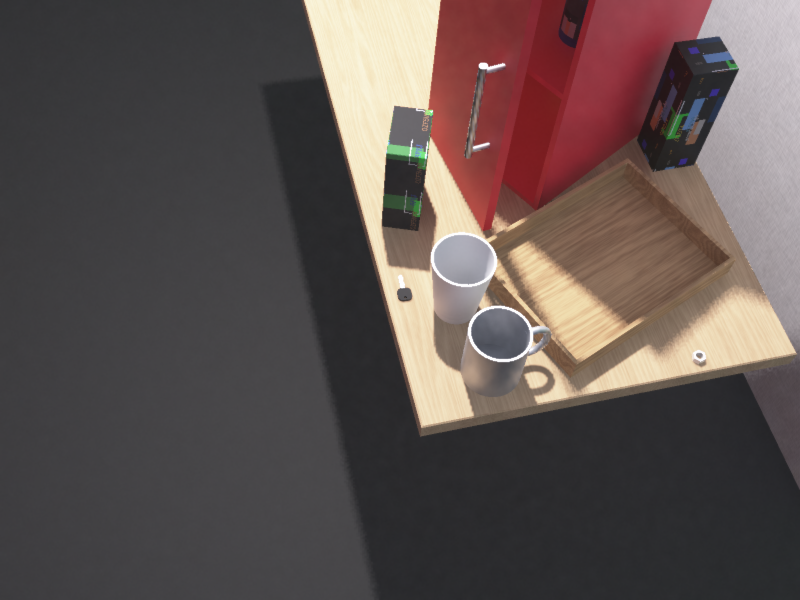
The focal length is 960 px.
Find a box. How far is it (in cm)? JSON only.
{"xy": [406, 167], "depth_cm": 131.8}
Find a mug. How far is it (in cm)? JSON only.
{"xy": [502, 343], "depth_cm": 132.2}
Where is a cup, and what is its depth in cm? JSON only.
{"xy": [463, 268], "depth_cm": 134.4}
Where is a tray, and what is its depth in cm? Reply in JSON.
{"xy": [603, 264], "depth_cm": 141.7}
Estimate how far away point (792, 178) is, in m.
1.877
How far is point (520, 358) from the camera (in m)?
1.218
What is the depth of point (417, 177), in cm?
133.3
